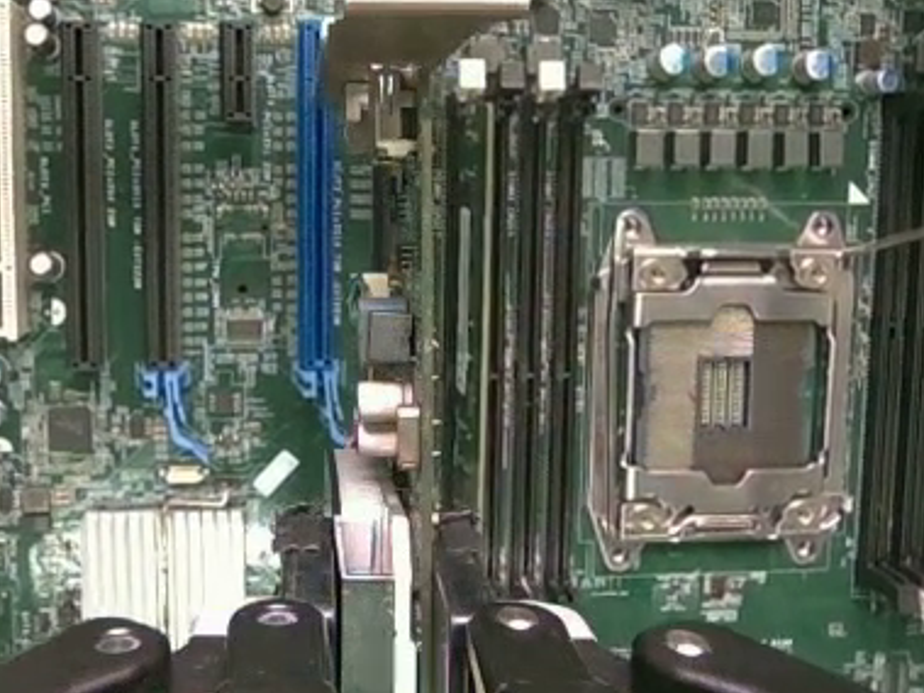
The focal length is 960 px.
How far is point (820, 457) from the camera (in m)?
0.27
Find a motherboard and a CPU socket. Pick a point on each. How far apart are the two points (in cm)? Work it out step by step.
Motherboard: pixel (576, 235), depth ≈ 25.9 cm
CPU socket: pixel (717, 345), depth ≈ 26.5 cm
Offset across the image ≈ 5.1 cm
Depth offset = 26.5 - 25.9 = 0.6 cm
Distance = √(offset across the image² + depth offset²) = √(5.1² + 0.6²) = 5.1 cm
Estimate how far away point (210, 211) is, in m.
0.25
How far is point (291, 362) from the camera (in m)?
0.26
